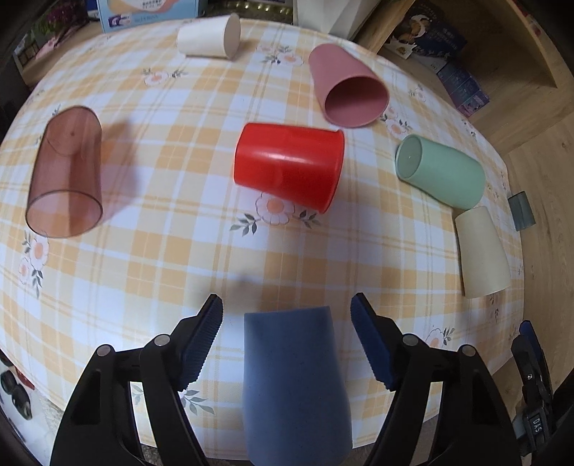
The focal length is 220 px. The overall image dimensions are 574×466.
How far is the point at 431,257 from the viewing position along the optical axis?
212mm

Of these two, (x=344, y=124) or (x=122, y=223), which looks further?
(x=344, y=124)

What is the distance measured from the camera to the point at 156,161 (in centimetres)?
16.1

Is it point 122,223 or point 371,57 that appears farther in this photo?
point 371,57

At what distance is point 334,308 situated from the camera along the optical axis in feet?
0.561

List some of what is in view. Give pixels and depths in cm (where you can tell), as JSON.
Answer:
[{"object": "blue cup", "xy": [294, 380]}, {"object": "red cup", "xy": [287, 163], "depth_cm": 13.2}]

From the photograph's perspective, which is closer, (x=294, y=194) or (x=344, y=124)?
(x=294, y=194)

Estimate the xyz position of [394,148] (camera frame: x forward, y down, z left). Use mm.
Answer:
(235, -111, -135)

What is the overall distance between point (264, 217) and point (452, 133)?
0.423 metres

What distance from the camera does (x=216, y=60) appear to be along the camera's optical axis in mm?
204

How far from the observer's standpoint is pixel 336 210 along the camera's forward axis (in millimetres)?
191

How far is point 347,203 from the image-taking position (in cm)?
19.6

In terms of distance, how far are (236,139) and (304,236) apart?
107 millimetres

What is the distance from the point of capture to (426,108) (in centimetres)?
30.0

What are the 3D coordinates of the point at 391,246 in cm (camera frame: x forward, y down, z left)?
(19.9, 0.8, -10.4)

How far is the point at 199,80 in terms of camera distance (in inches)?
7.51

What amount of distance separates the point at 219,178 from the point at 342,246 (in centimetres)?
11.7

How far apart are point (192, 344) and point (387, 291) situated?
0.572 ft
